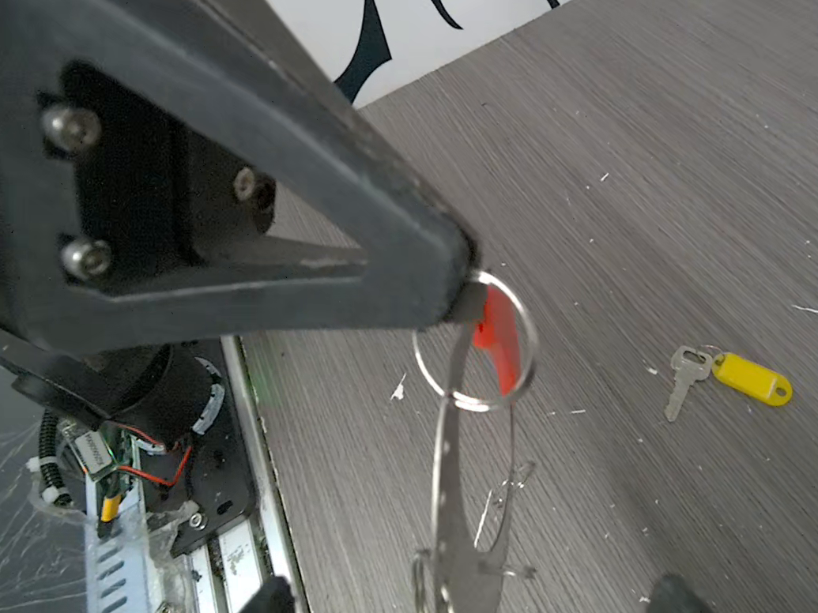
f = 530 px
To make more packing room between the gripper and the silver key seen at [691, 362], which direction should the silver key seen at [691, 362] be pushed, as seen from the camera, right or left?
Right
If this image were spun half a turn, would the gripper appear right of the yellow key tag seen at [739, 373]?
Yes
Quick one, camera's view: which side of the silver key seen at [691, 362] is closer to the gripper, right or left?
Left
